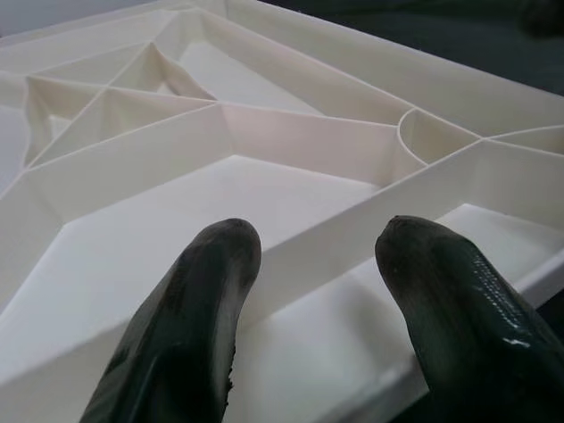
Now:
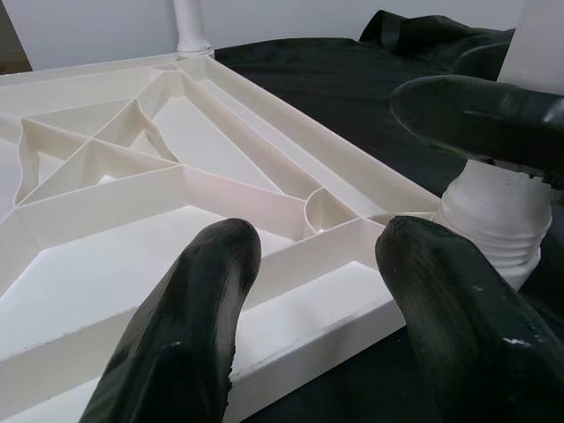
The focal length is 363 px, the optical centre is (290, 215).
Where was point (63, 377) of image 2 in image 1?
hidden
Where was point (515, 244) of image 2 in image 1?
out of view
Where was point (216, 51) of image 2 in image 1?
out of view
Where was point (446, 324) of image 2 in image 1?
on the gripper
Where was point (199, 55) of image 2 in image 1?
out of view
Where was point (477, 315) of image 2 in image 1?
on the gripper
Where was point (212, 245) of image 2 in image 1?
on the gripper
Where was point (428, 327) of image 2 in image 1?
on the gripper
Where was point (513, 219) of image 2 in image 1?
out of view
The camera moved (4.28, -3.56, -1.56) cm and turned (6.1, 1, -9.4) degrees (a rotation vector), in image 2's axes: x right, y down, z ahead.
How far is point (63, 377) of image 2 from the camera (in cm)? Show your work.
Match in image 1: hidden, so can't triangulate
Depth by eye ≈ 12.6 cm
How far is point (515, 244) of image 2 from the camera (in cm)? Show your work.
Match in image 1: out of view, so can't triangulate
Depth by eye ≈ 13.7 cm
